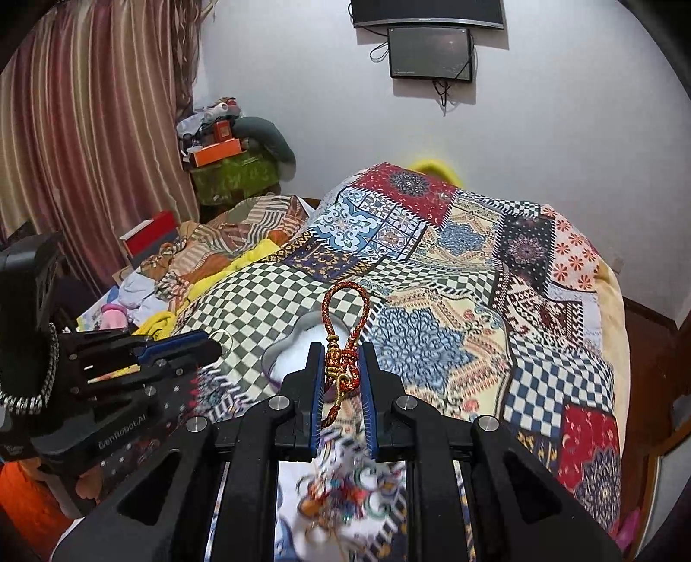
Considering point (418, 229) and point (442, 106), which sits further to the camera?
point (442, 106)

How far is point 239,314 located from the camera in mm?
331

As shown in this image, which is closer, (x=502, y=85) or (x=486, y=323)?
(x=486, y=323)

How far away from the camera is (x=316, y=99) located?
1271 millimetres

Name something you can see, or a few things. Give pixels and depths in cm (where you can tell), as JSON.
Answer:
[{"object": "striped curtain", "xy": [87, 151]}, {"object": "box", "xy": [294, 346], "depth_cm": 28.3}, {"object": "braided red-and-gold cord bracelet", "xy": [346, 320]}]

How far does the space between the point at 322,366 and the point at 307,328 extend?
20.4cm

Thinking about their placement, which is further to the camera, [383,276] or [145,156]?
[145,156]

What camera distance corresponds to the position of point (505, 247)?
530mm

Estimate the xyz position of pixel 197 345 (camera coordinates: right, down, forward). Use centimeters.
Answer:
(-9.4, 4.0, 16.0)

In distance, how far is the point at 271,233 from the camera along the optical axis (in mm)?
957

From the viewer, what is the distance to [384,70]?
1.002 metres

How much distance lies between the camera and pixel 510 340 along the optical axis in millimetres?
276

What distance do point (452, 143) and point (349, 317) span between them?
120.6cm

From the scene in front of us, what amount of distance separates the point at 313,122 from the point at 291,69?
39.0 centimetres

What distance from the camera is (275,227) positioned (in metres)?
0.998

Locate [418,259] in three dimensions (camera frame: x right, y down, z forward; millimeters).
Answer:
(154, -49, 490)

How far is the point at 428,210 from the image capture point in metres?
0.599

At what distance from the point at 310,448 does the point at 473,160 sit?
1403 mm
